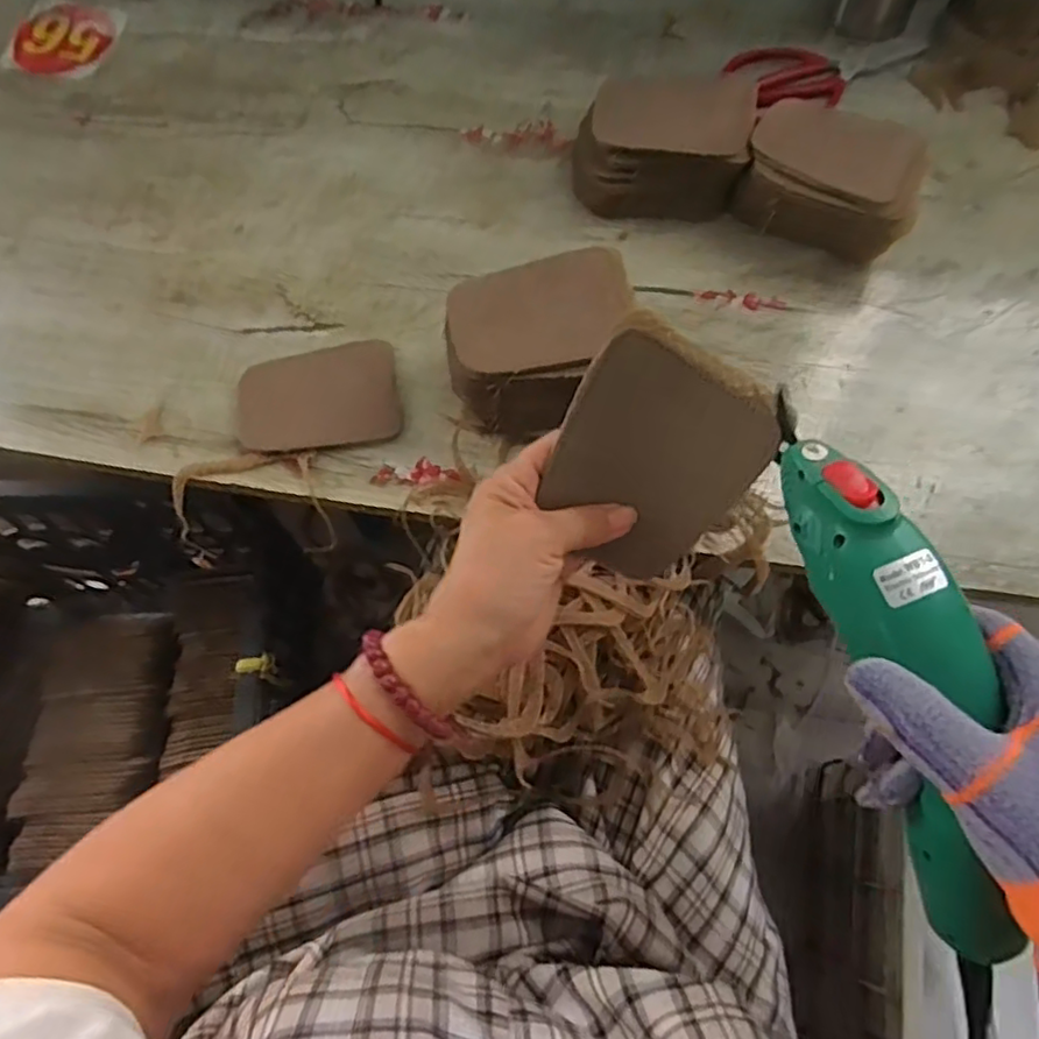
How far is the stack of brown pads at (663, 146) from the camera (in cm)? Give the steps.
Opposite edges: (571, 156), (750, 156)
True size: about 14.6 cm
Size in the image = 750 - 571 = 179 px
Focal length: about 710 px
Depth = focal length * true size / size in the image = 710 * 14.6 / 179 = 57.9 cm
